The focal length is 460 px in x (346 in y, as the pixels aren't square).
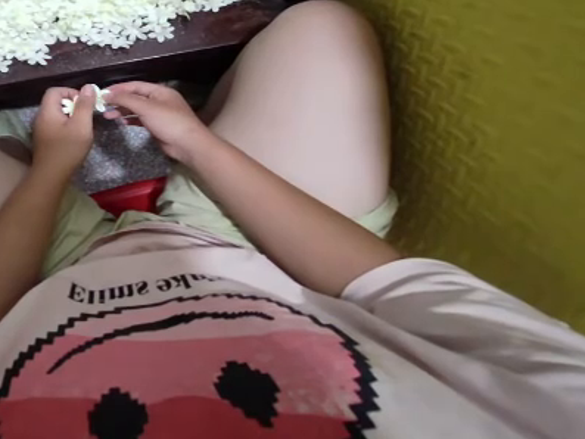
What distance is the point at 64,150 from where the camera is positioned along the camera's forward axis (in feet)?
1.199

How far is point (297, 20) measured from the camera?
43.4 centimetres

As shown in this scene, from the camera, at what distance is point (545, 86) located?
0.354m

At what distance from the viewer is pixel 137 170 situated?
0.823 m

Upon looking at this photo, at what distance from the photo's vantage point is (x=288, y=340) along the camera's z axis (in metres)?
0.280

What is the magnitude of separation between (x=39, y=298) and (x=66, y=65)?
1.146ft

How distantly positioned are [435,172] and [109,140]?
54.3 centimetres

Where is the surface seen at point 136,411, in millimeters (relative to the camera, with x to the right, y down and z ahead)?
(-69, 108, 233)

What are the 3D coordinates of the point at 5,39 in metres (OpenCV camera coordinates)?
(-0.304, -0.252, 0.415)

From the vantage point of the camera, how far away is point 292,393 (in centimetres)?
24.3

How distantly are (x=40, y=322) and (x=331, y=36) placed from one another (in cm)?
38.8

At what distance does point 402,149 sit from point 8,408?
1.487 ft

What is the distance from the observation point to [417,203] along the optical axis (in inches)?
22.28

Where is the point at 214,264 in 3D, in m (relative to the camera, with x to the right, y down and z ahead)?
(-0.057, 0.044, 0.378)

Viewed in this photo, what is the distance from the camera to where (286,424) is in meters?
0.229

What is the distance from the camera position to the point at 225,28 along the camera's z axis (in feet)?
1.709

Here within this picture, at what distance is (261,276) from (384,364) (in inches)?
5.24
